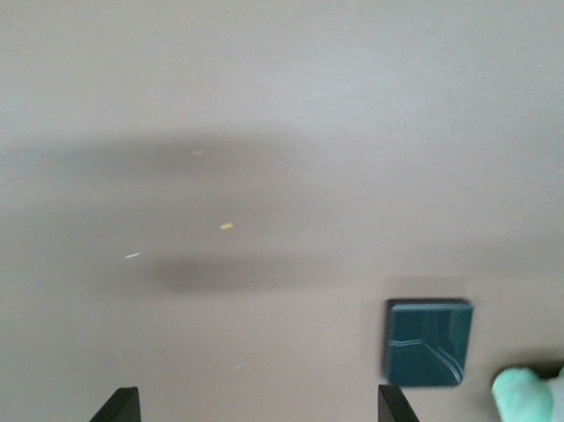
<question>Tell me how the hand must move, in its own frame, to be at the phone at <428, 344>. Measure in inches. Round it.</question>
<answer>5 in to the right; 2 in down; 7 in forward</answer>
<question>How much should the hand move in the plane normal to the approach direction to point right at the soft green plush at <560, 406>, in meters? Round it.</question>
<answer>0.23 m to the right; 0.08 m down</answer>
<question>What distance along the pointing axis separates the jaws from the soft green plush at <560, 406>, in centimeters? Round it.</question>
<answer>around 14 cm</answer>
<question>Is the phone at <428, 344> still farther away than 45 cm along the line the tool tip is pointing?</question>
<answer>no</answer>
